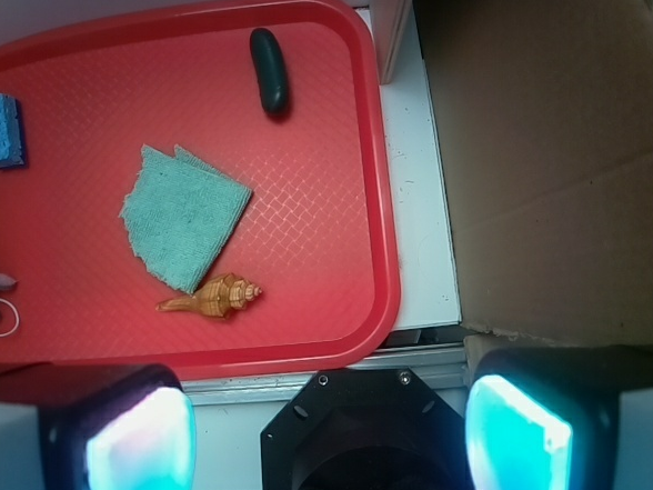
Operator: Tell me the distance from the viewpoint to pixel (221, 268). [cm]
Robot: 30.3
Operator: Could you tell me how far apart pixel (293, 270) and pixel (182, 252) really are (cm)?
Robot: 9.3
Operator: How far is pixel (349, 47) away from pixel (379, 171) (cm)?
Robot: 11.8
